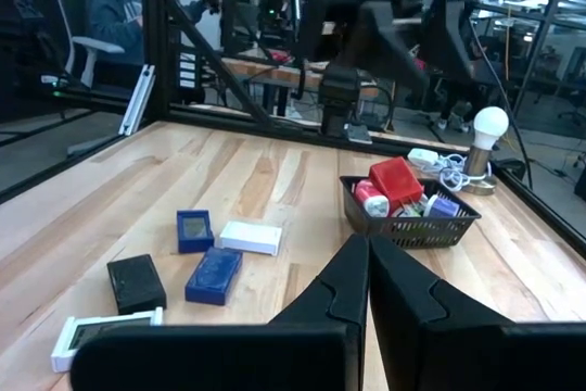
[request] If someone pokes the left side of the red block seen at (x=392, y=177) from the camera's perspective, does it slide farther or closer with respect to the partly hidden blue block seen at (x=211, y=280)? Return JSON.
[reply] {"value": "farther"}
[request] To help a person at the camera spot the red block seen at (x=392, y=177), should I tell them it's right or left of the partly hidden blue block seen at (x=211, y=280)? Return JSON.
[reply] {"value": "right"}
